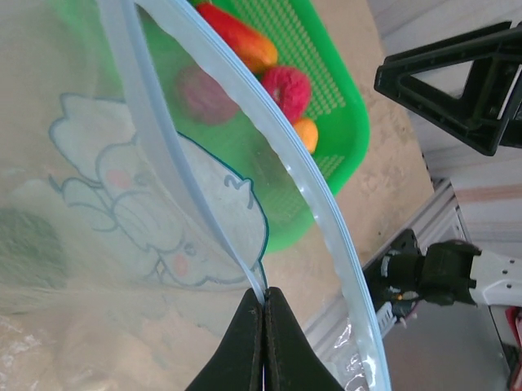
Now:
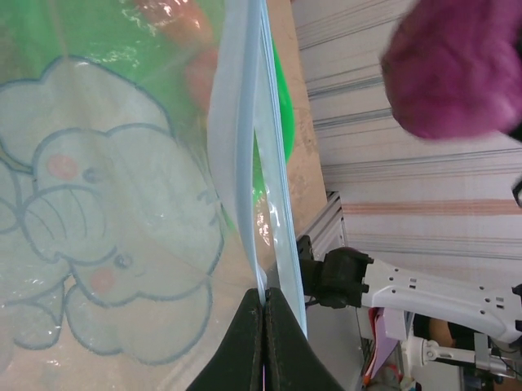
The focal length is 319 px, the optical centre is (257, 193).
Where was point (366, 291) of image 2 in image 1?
[473, 286]
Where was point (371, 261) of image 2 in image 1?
[478, 252]
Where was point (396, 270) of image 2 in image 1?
[512, 261]
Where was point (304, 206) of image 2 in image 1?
[404, 198]
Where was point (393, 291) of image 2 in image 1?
[508, 286]
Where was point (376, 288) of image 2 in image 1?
[485, 283]
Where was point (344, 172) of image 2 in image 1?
[453, 156]
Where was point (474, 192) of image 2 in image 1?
out of view
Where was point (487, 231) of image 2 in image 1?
out of view
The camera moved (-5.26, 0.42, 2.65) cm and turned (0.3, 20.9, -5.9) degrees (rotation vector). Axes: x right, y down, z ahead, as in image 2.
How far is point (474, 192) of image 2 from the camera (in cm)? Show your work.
In image 1: out of view, so can't triangulate
Depth by eye ~ 65.8 cm
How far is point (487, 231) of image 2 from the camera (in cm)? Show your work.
In image 1: out of view, so can't triangulate
Depth by eye ~ 67.2 cm
